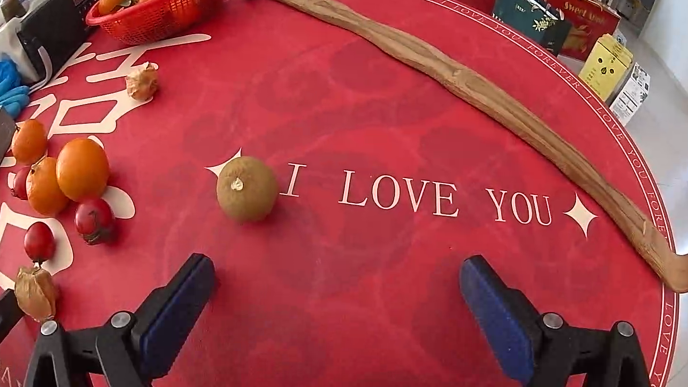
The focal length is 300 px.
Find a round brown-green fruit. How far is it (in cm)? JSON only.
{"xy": [246, 187], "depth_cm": 10.9}
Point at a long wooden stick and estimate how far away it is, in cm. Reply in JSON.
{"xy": [463, 86], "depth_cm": 16.8}
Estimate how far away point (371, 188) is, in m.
0.136
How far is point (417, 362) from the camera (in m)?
0.092
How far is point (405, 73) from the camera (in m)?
0.186
